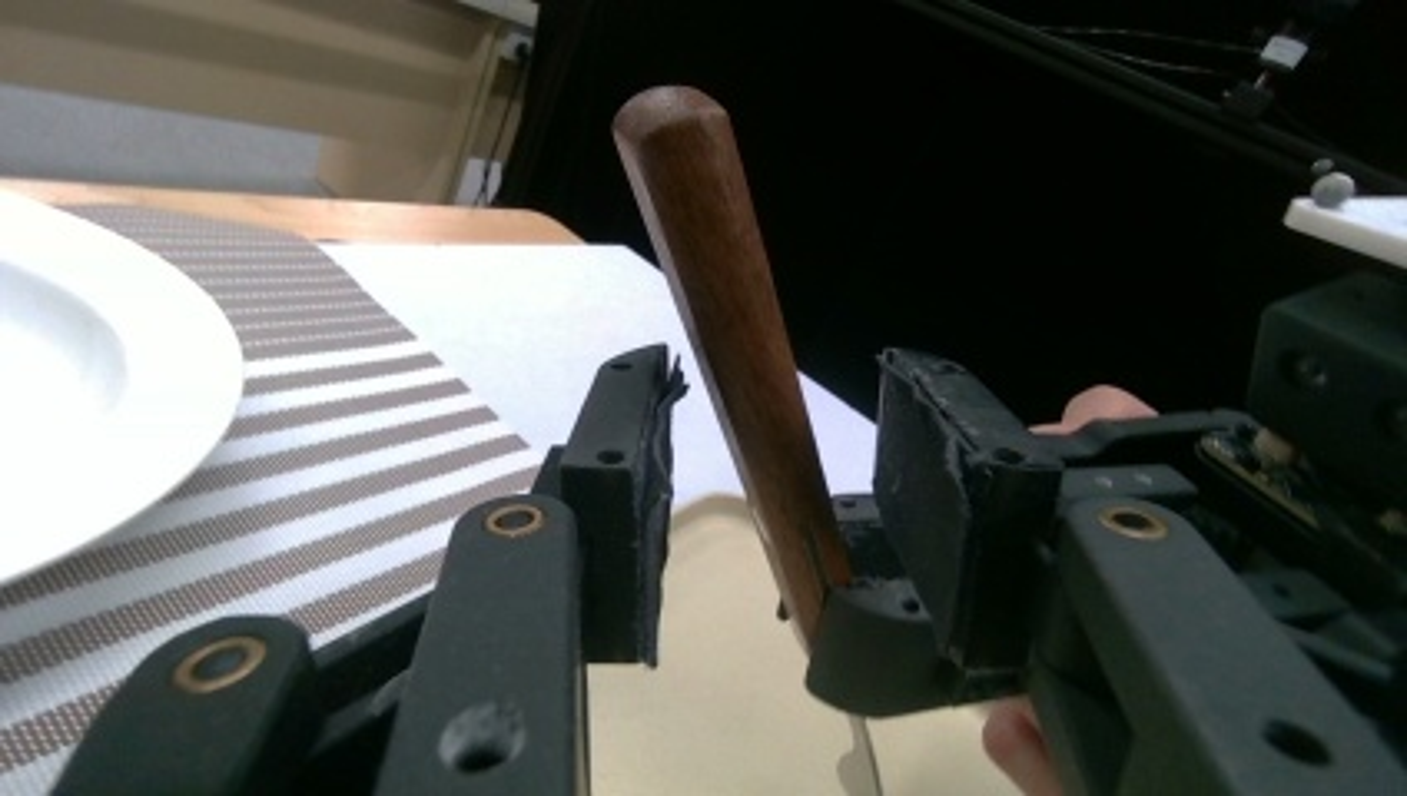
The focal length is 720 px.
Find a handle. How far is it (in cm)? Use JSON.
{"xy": [671, 127], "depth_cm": 9.8}
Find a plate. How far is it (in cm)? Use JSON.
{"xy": [121, 343], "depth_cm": 24.1}
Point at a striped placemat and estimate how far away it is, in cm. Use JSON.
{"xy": [300, 532], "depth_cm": 24.2}
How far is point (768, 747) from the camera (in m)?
0.249
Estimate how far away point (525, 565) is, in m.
0.066
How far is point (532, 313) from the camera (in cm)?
45.5
